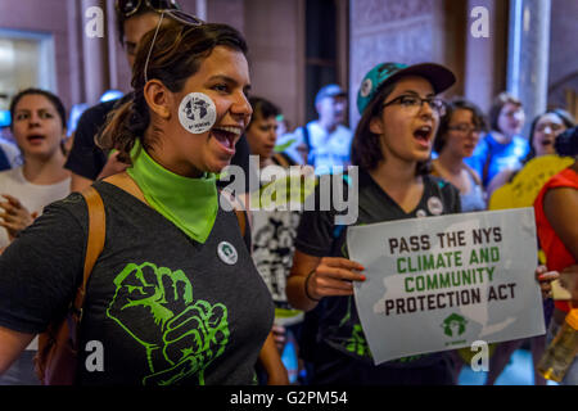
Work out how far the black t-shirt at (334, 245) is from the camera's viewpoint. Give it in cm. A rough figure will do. Around 193 cm.
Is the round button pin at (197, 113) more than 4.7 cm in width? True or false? True.
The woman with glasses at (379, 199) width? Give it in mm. Around 372 mm.
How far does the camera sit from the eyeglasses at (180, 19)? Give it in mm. Around 1590 mm.
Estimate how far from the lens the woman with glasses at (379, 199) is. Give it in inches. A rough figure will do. Around 77 in.
